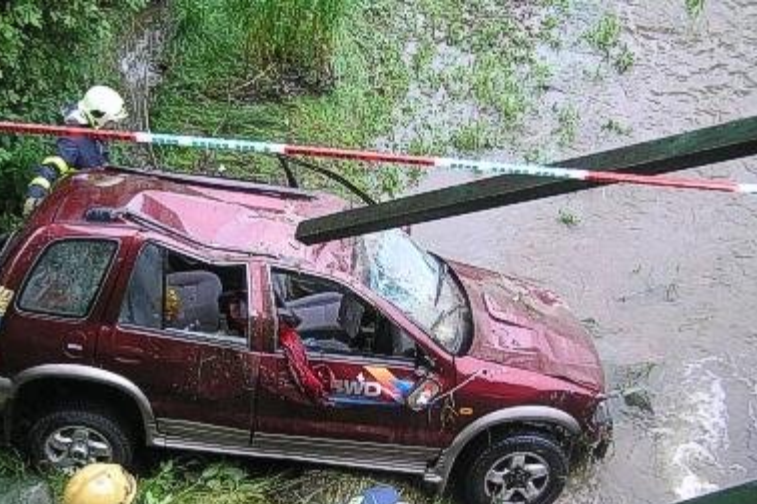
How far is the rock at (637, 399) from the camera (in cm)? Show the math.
Endpoints: (621, 395), (653, 406)
True size ≈ 22.3 cm
Size in pixels = √((653 - 621)² + (406 - 395)²) = 34 px
Focal length ≈ 1110 px
Depth = focal length · true size / size in pixels = 1110 · 22.3 / 34 = 728.0 cm
